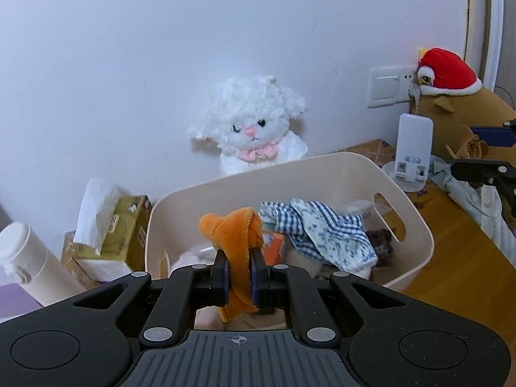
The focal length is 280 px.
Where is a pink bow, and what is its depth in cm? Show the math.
Location: (266, 153)
Edges: (241, 159), (278, 149)
Apparent size = √((278 − 241)² + (159 − 149)²) = 38 px
Actual size ≈ 5.5 cm
Depth = focal length × actual size / apparent size = 280 × 5.5 / 38 = 40.5 cm
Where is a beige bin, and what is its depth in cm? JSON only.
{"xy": [340, 178], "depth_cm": 39.2}
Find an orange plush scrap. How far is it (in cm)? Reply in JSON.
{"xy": [233, 233], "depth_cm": 12.3}
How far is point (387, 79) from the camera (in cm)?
51.2
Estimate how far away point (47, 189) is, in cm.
44.8
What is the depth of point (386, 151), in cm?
56.9
